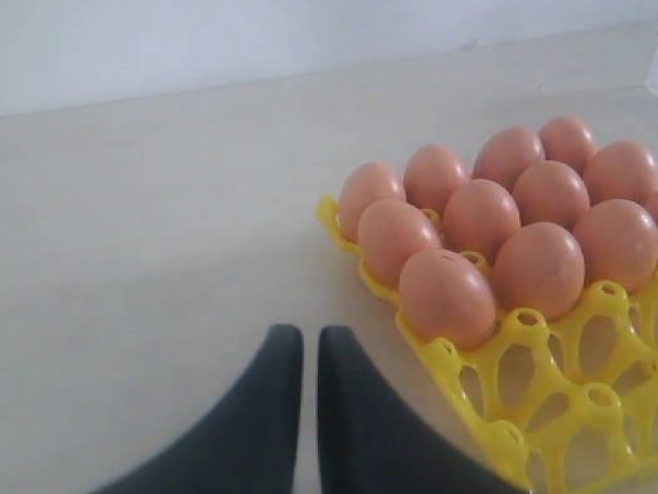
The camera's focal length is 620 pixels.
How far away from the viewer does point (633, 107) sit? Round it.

about 0.45 m

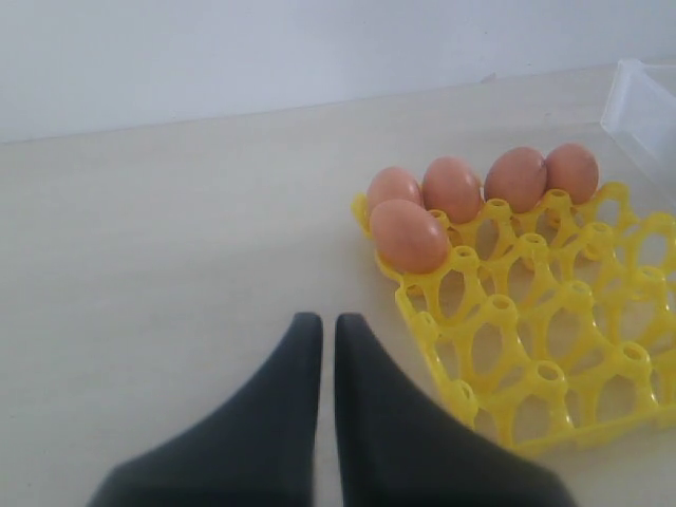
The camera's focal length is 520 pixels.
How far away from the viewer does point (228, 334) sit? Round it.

about 0.24 m

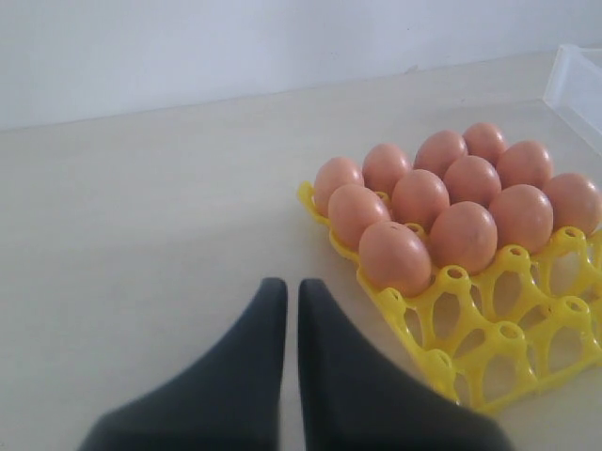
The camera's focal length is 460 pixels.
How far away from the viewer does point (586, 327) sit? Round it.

about 0.24 m

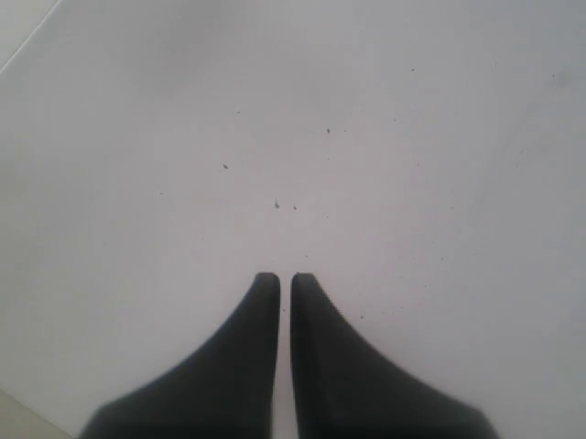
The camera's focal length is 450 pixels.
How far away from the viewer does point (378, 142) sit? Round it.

about 0.56 m

